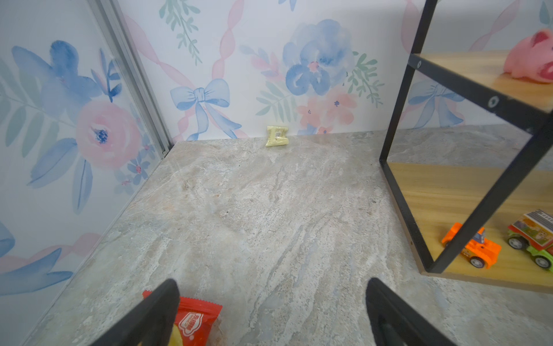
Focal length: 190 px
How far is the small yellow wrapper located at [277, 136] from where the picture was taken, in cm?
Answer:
Its depth is about 45.2cm.
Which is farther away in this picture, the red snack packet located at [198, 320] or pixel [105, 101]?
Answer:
Pixel [105, 101], it's more distant.
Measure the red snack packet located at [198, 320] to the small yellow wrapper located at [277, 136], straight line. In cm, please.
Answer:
Roughly 35.6cm in a straight line.
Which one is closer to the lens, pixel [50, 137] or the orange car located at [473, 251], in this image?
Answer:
It looks like the orange car located at [473, 251] is nearer.
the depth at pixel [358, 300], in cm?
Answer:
20.8cm, roughly.
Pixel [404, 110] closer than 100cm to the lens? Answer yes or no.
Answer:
yes
